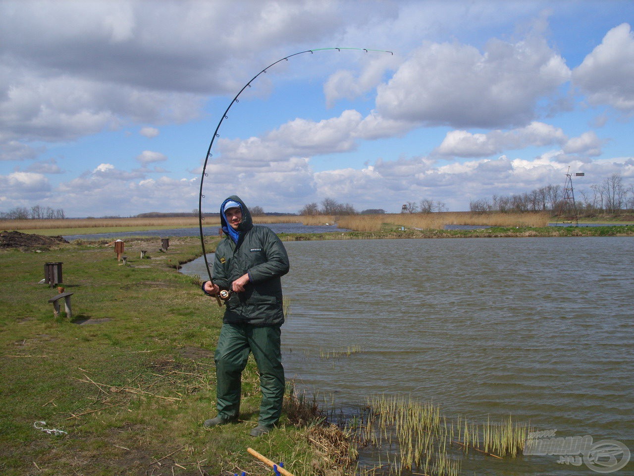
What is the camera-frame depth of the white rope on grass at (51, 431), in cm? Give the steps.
Edge pixels: (34, 422), (64, 434)
Physical size parallel to the image plane ≈ 34.4 cm
Apparent size = sqrt((64 - 34)^2 + (434 - 422)^2) = 32 px
Focal length ≈ 480 px
Depth = focal length * physical size / apparent size = 480 * 34.4 / 32 = 516.0 cm
